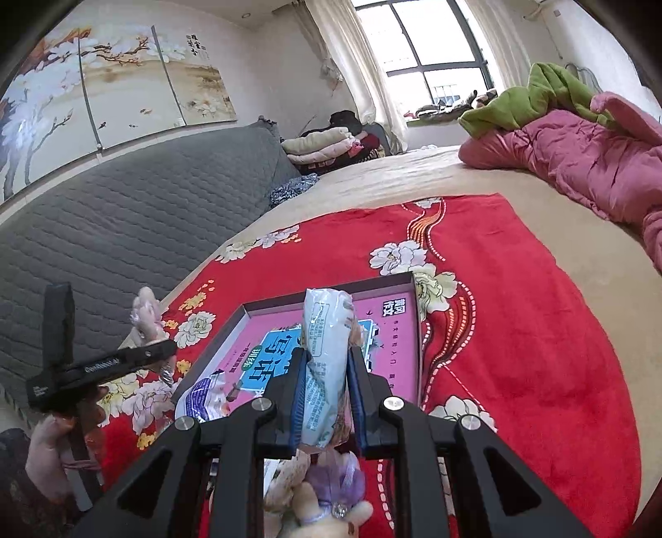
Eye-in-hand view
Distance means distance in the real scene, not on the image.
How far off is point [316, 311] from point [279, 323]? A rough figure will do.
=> 29 centimeters.
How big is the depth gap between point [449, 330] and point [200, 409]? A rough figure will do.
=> 7 centimeters.
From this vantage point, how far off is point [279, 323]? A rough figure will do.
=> 40 centimeters.
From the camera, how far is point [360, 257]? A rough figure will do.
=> 47 centimeters.
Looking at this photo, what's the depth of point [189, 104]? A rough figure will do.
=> 109 centimeters.
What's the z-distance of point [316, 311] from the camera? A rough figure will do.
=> 12 centimeters.
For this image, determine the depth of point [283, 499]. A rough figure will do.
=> 12 centimeters.
